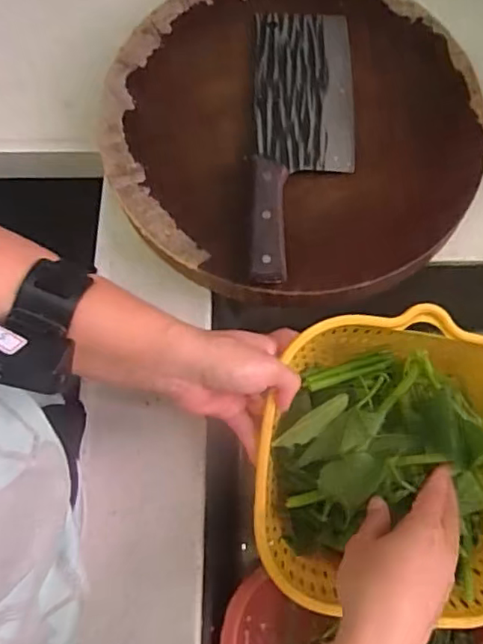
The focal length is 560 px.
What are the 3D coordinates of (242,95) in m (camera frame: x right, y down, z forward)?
(0.006, -0.220, 0.543)

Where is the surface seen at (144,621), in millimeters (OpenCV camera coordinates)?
(-70, 230, 451)

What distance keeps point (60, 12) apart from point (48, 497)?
0.524 m

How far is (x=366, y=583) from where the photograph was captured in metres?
0.317

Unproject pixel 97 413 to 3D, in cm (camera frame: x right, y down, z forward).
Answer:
(-11.7, 7.6, 49.9)

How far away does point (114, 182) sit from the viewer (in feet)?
1.741

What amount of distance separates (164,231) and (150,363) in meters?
0.160

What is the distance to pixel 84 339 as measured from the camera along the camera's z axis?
0.382 metres

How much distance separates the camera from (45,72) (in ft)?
2.019

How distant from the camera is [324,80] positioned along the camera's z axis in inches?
21.09

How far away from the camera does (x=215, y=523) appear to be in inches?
23.16

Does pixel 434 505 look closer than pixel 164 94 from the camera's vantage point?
Yes

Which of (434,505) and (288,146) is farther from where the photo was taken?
(288,146)

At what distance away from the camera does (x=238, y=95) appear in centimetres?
54.4

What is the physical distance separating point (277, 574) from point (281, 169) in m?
0.333

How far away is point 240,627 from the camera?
0.509 m

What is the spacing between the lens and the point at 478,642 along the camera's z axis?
1.759ft

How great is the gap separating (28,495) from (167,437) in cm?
15.9

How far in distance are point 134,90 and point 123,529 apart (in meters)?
0.401

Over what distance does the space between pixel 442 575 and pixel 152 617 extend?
235mm
